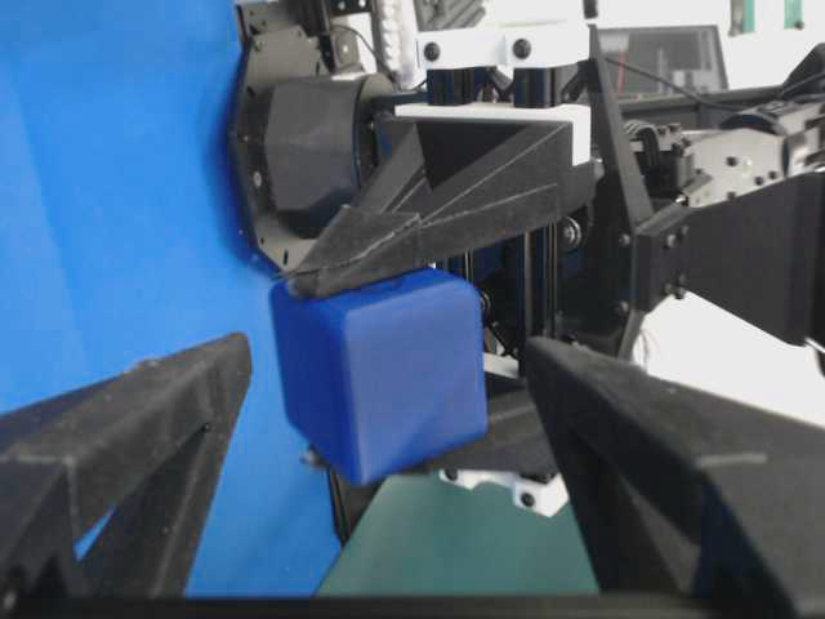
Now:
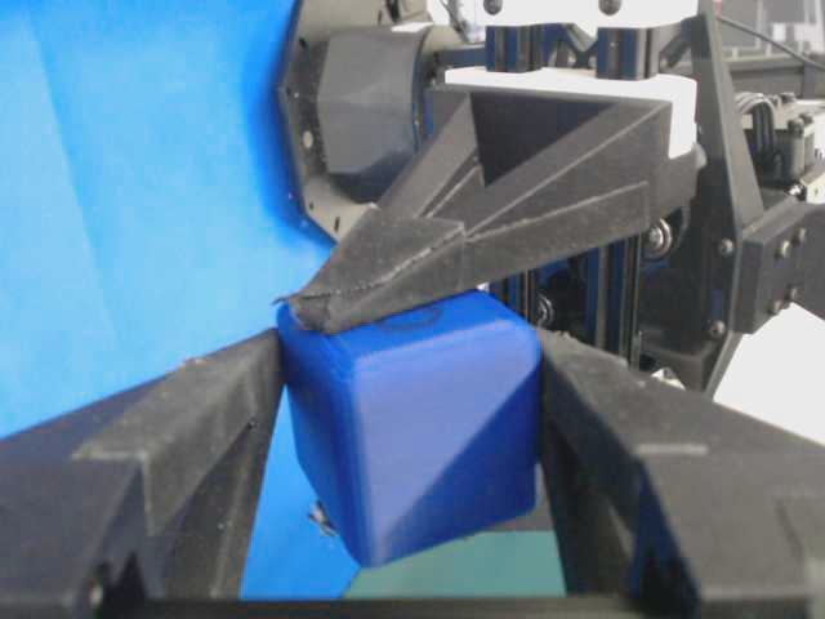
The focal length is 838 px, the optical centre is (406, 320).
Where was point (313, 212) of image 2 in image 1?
[264, 246]
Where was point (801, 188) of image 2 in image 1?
[684, 197]
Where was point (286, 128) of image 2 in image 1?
[237, 168]
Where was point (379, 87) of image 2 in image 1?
[322, 130]
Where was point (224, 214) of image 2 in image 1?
[182, 250]
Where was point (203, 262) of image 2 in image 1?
[163, 294]
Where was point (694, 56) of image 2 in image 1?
[589, 90]
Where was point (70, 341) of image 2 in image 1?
[45, 367]
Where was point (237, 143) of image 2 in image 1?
[193, 184]
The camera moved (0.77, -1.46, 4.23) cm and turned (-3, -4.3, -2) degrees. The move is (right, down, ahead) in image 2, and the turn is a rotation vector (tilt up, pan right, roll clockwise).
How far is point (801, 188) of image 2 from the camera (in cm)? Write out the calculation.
In image 1: (684, 197)
Lens distortion: small
Without the rotation = (684, 197) rotated by (3, 4.3, 2) degrees = (764, 159)
Parallax in x = 764 - 801 = -37 px
Pixels from centre = 764 - 406 = 358 px
Depth = (focal length · move right - pixels from centre · move ahead) / parallax = (838 · 0.77 - 358 · 4.23) / (-37) = (645.26 - 1514.34) / (-37) = -869.08 / (-37) = 23.5 cm
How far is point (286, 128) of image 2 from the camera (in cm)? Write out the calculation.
In image 1: (237, 168)
Lens distortion: small
Without the rotation = (237, 168) rotated by (3, 4.3, 2) degrees = (306, 120)
Parallax in x = 306 - 286 = 20 px
Pixels from centre = 306 - 406 = -100 px
Depth = (focal length · move right - pixels from centre · move ahead) / parallax = (838 · 0.77 - (-100) · 4.23) / 20 = (645.26 - (-423)) / 20 = 1068.26 / 20 = 53.4 cm
